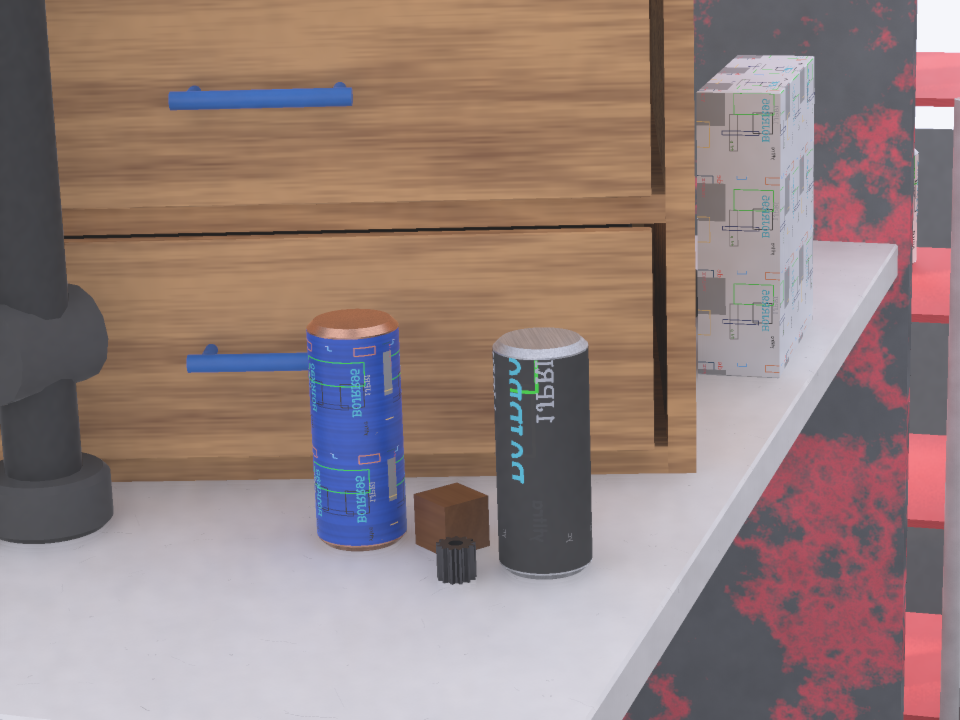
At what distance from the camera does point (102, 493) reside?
1434mm

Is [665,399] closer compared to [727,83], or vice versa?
[665,399]

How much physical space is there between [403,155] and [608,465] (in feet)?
0.777

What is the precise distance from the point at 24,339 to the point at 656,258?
51.4cm

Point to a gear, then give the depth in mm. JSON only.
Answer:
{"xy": [456, 560], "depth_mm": 1334}

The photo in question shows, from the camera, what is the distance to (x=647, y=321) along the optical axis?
146.8 centimetres

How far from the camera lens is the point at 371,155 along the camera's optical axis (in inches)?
56.96

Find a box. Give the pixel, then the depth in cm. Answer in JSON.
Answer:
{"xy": [755, 214], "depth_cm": 166.9}

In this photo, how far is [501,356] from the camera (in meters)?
1.310

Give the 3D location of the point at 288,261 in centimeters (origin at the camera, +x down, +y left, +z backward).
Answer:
(-6.0, 11.7, -146.8)

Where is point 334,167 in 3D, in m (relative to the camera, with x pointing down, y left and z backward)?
(-0.117, 0.088, -1.450)

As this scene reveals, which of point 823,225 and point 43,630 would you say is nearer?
point 43,630

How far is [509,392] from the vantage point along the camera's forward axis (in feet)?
4.303

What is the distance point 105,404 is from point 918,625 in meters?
1.638

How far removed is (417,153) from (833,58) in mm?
704

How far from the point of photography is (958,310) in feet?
8.257

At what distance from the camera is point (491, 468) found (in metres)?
1.512

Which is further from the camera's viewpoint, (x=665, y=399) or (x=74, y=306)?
(x=665, y=399)

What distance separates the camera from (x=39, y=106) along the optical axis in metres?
1.368
